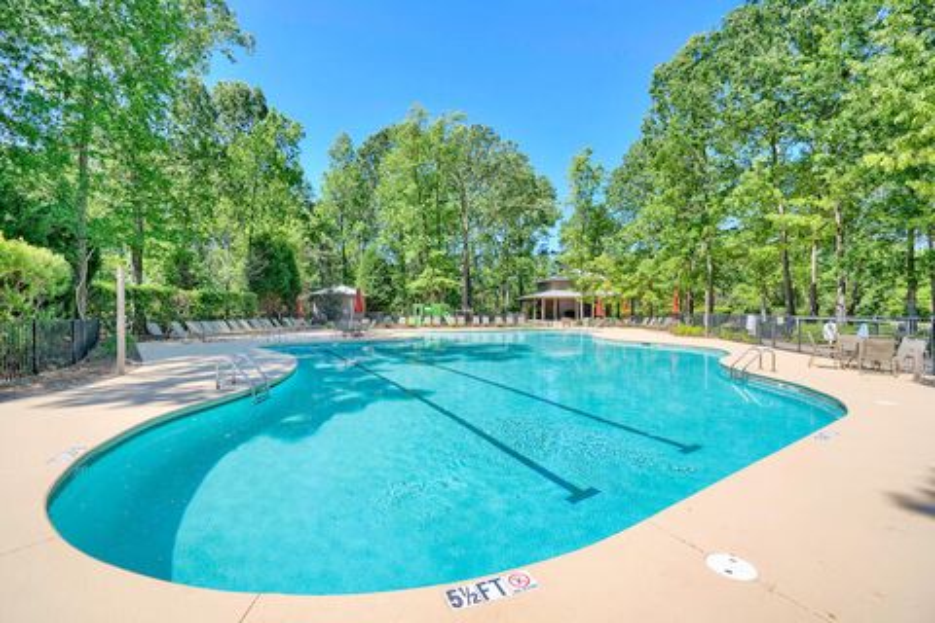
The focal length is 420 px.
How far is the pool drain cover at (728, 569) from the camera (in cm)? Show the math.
Edges: (705, 558), (758, 575)
Actual size ≈ 31.8 cm
Apparent size = √((758 − 705)² + (575 − 558)²) = 56 px
Distance from the camera = focal length × actual size / apparent size = 420 × 31.8 / 56 = 238.5 cm
